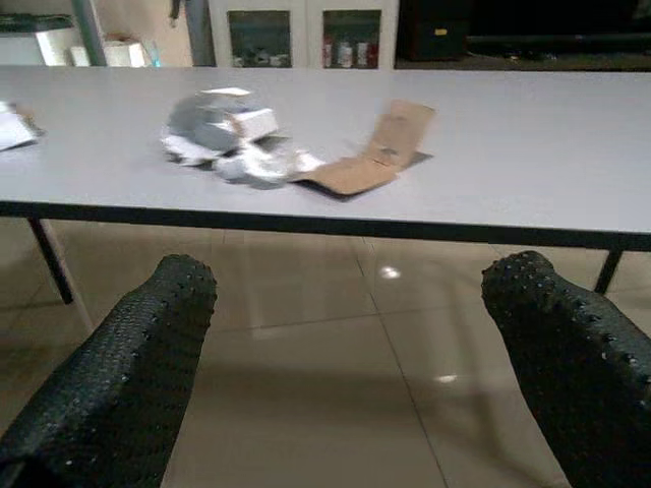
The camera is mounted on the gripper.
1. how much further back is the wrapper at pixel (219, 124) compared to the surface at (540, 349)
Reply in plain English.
The wrapper at pixel (219, 124) is 32.4 cm farther back.
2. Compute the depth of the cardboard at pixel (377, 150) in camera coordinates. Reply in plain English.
About 40.1 cm from the camera.
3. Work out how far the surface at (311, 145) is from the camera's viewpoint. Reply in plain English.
Somewhere near 44.1 cm.
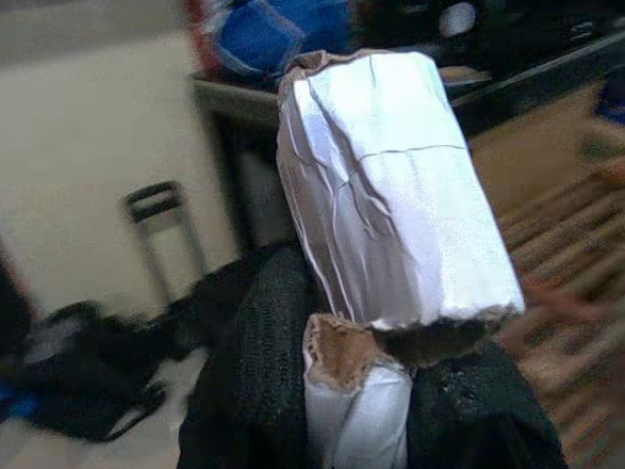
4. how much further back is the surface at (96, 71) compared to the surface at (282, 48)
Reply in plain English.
The surface at (96, 71) is 13.6 cm farther back.
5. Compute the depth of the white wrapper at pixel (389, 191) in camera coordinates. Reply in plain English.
About 6.3 cm from the camera.
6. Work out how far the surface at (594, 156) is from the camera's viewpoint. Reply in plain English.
Somewhere near 94.5 cm.
